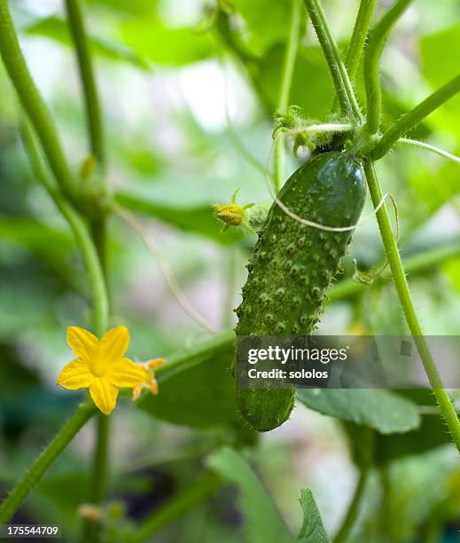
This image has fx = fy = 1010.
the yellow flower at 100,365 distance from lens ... 41.3 centimetres
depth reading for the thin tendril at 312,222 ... 37.0 centimetres
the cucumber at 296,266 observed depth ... 36.5 centimetres
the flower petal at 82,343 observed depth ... 41.3 centimetres
